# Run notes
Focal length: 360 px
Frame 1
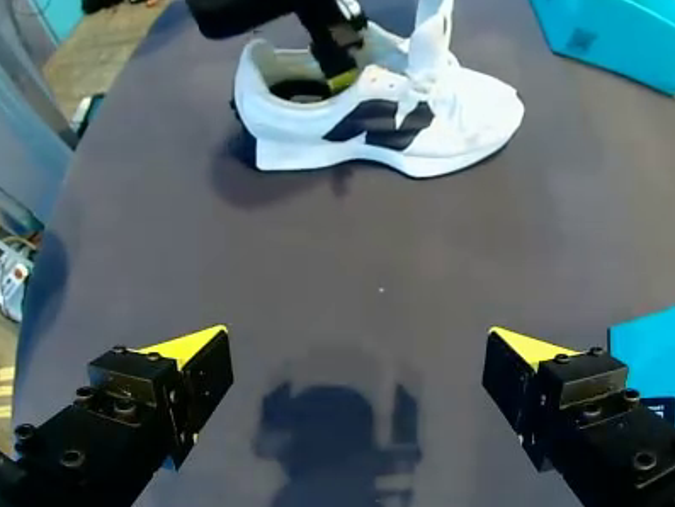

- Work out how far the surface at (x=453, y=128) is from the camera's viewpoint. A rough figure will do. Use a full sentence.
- The z-distance from the camera to the surface at (x=453, y=128) is 302 mm.
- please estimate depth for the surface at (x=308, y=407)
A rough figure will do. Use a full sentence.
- The camera sees the surface at (x=308, y=407) at a depth of 281 mm.
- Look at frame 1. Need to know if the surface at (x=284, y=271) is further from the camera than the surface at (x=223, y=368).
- yes
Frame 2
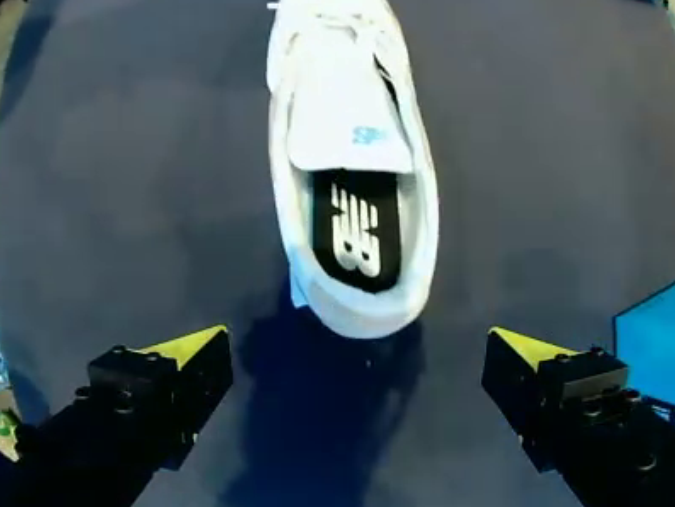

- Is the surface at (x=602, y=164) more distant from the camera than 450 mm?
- no
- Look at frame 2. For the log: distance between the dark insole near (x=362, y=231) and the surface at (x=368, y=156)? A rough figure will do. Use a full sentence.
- The direct distance between the dark insole near (x=362, y=231) and the surface at (x=368, y=156) works out to 66 mm.
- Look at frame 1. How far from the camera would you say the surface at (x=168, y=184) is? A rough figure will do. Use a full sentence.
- The camera's distance to the surface at (x=168, y=184) comes out to 347 mm.
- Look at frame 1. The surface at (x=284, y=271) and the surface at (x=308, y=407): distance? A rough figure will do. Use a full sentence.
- The surface at (x=284, y=271) and the surface at (x=308, y=407) are 121 mm apart.
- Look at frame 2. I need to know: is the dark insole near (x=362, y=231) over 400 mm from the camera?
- no
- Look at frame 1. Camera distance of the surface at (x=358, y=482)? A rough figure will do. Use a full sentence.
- The photo places the surface at (x=358, y=482) at a depth of 259 mm.
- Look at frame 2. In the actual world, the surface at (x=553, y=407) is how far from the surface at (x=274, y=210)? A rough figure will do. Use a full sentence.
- The distance of the surface at (x=553, y=407) from the surface at (x=274, y=210) is about 232 mm.
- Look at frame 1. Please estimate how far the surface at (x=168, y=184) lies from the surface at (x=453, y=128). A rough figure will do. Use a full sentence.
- Between the surface at (x=168, y=184) and the surface at (x=453, y=128), the distance is 293 mm.
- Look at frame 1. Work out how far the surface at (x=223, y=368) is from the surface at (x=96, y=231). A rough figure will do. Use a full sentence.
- The 3D distance between the surface at (x=223, y=368) and the surface at (x=96, y=231) comes to 317 mm.
